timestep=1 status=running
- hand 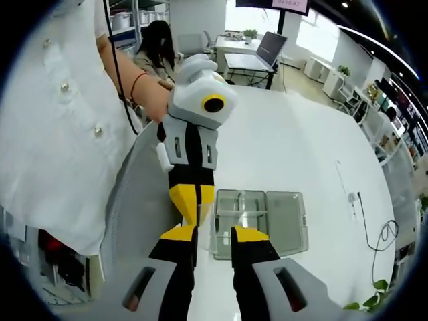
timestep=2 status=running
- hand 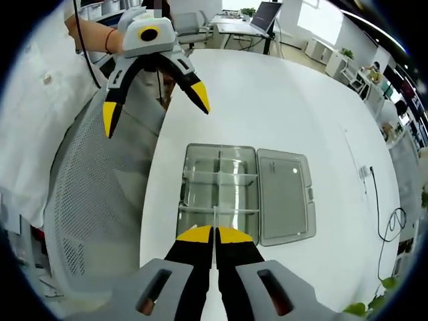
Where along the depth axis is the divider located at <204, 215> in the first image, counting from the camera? approximately 146 mm
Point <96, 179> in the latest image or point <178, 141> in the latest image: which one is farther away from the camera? point <178, 141> in the latest image
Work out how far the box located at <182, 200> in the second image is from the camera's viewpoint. approximately 200 mm
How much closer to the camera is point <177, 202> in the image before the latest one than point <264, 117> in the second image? 192 mm
